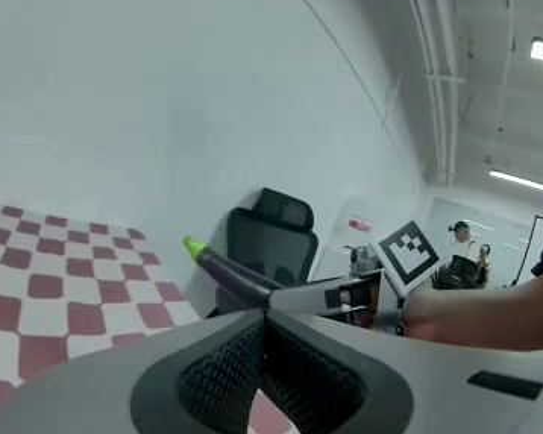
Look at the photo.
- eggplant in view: Yes
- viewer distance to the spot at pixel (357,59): 133.0 centimetres
